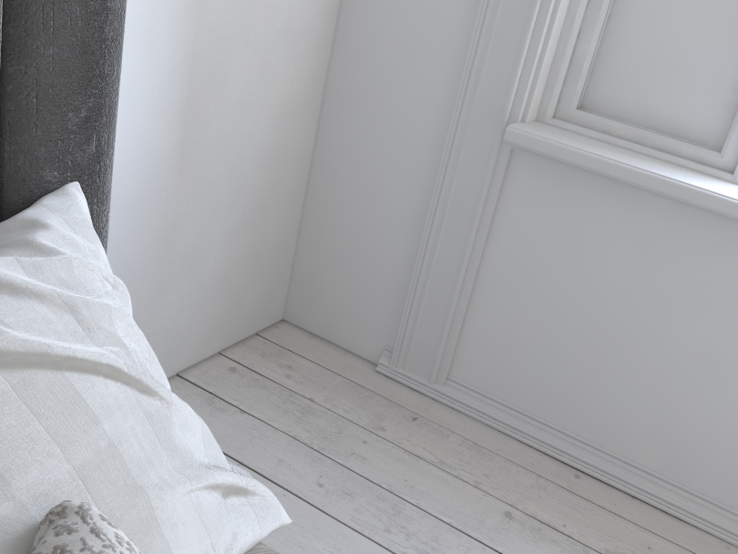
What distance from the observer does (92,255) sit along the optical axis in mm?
862

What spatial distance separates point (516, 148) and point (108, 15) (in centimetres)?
130

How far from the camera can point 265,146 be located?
2139mm

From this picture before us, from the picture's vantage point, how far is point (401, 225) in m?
2.27

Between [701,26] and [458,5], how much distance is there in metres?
0.58

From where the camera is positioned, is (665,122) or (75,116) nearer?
(75,116)

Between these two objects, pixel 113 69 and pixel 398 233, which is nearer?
pixel 113 69

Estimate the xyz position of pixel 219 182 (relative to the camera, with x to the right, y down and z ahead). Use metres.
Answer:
(-0.38, -0.24, 2.02)

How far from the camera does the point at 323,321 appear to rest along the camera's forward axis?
8.20 ft

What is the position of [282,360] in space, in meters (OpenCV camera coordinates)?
(-0.25, 0.24, 2.35)

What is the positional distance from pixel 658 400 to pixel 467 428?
0.51 metres

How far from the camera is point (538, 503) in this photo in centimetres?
198

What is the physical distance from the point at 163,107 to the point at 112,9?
0.89m

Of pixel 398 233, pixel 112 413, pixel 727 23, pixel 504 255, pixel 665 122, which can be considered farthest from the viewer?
pixel 398 233

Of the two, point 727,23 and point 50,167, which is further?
point 727,23

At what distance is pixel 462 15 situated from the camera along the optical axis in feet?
6.65

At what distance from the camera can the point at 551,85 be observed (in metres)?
2.03

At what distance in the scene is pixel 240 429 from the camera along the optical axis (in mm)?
2008

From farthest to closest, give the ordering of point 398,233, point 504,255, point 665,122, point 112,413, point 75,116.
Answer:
point 398,233
point 504,255
point 665,122
point 75,116
point 112,413

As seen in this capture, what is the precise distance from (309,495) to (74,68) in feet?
4.01

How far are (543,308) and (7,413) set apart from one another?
5.33ft

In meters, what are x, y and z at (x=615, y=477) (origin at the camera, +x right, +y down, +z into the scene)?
(0.65, 0.52, 2.12)

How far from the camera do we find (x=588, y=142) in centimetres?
196
